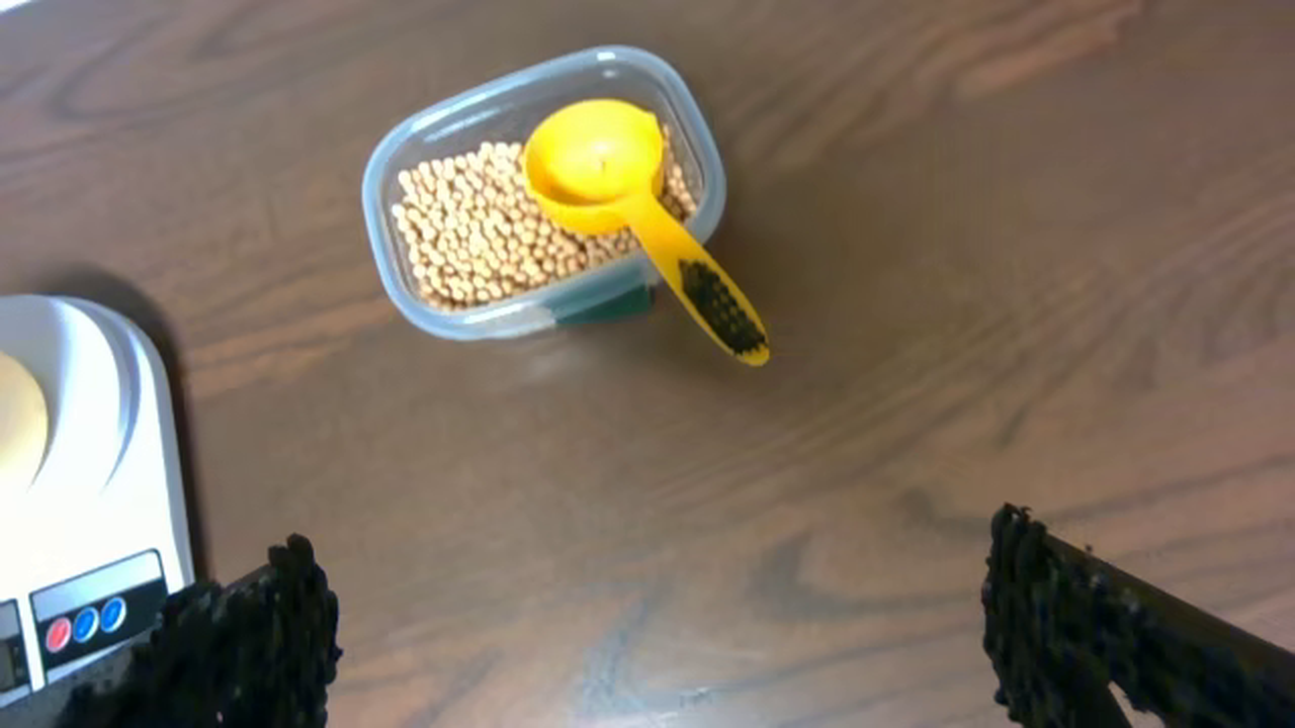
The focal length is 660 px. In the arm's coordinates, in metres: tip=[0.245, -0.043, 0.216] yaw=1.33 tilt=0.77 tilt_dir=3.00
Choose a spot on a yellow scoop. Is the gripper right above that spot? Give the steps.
Yellow scoop: pixel (648, 223)
Going straight down, the gripper lands at: (691, 594)
Offset right in the picture ≈ -0.013 m
Offset up in the picture ≈ 0.148 m
Picture right, in the arm's axes = (cos(yaw), sin(yaw)) = (cos(1.33), sin(1.33)) = (0.238, 0.971)
Picture up, in the arm's axes = (-sin(yaw), cos(yaw)) = (-0.971, 0.238)
Move = offset right · picture right + offset up · picture up = -0.013 · (0.238, 0.971) + 0.148 · (-0.971, 0.238) = (-0.147, 0.023) m
New position = tip + move = (0.245, -0.043) + (-0.147, 0.023) = (0.098, -0.020) m
Length of the move = √((-0.147)² + 0.023²) = 0.149 m
Lined up (within 0.02 m)? 0.149 ≥ 0.02, so no
